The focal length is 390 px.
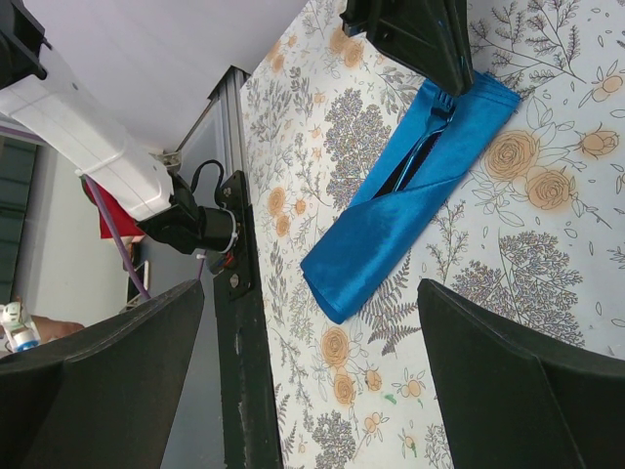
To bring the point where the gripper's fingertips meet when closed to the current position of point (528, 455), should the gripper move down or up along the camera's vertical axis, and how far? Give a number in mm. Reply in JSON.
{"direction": "down", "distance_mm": 23}

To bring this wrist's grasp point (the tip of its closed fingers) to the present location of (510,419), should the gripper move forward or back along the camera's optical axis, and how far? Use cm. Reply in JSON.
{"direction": "back", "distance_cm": 7.0}

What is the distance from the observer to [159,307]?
0.11m

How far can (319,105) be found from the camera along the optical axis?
1.564 feet

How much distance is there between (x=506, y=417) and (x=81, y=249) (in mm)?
2610

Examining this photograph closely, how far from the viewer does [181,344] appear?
12.4 centimetres

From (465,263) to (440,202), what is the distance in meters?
0.05

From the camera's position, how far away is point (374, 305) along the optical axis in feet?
1.18

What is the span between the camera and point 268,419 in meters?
0.45

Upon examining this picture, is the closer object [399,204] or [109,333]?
[109,333]

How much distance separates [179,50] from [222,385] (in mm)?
540

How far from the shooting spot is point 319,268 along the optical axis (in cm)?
38.8

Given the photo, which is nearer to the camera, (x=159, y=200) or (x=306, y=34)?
(x=159, y=200)

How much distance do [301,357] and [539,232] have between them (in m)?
0.27

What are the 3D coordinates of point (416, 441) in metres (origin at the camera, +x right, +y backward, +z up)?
(0.083, -0.306, -0.162)

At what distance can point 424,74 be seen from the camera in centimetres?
28.5

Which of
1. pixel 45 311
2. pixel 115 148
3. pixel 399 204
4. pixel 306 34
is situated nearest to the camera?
pixel 399 204

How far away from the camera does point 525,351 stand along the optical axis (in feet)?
0.26

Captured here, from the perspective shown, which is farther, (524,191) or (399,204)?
(399,204)

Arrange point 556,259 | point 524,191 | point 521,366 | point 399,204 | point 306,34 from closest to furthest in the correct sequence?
point 521,366 < point 556,259 < point 524,191 < point 399,204 < point 306,34

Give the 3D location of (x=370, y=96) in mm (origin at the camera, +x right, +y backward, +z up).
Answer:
(62, -410, 153)

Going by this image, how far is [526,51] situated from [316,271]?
25.7cm

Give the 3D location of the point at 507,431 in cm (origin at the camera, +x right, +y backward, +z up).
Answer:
(4.1, -8.0, -4.1)

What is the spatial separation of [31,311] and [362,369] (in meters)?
2.28

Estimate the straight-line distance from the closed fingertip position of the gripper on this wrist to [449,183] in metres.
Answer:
0.20

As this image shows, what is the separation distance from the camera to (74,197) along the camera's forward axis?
2.34 m

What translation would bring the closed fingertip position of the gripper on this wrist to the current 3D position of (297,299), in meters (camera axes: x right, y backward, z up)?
(-0.017, -0.299, -0.052)
